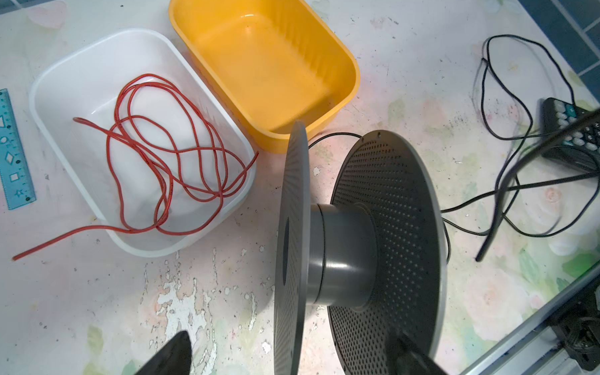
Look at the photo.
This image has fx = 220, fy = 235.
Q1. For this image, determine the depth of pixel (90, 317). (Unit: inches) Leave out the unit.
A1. 9.2

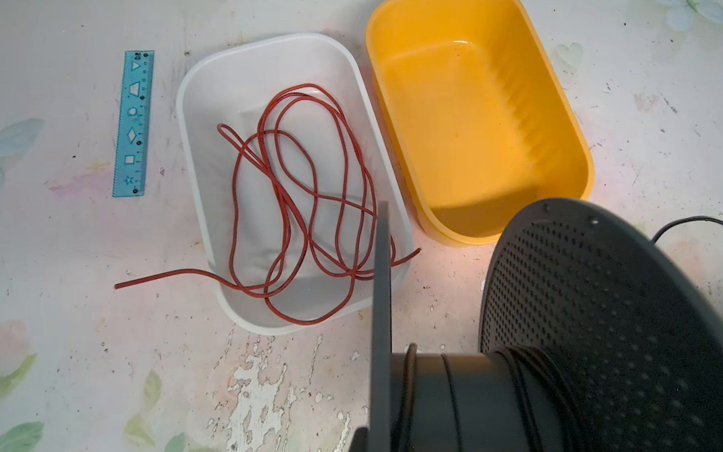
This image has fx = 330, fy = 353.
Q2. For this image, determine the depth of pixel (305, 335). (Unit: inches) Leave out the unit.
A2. 12.5

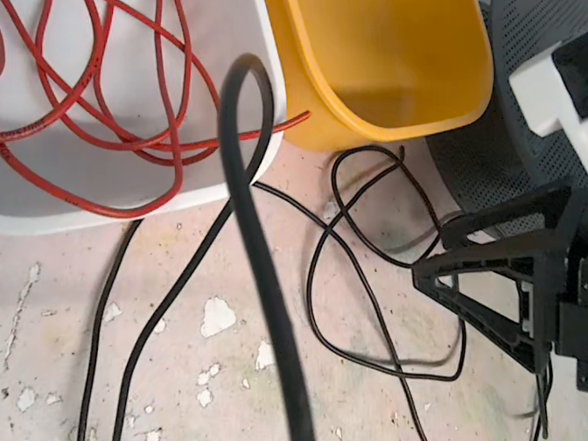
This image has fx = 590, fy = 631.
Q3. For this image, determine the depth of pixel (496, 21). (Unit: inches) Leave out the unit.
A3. 15.6

